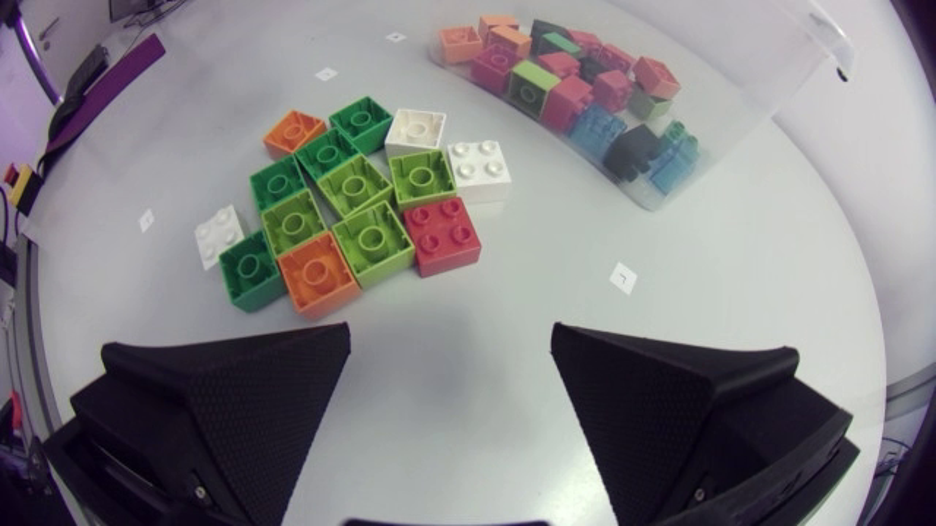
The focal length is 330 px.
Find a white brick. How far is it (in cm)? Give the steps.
Pixel: (476, 158)
Endpoints: (473, 143), (487, 200)
Apparent span = √((487 - 473)² + (200 - 143)²) = 59 px
Actual span ≈ 3.5 cm
Depth = focal length · actual span / apparent span = 330 · 3.5 / 59 = 19.6 cm
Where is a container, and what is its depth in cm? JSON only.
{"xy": [651, 79], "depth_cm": 13.3}
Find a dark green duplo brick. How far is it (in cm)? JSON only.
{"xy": [255, 285], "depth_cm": 15.0}
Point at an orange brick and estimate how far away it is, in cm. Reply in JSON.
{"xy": [323, 287], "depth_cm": 14.8}
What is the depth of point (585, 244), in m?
0.188
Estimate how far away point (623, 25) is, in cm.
12.1
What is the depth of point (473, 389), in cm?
15.0
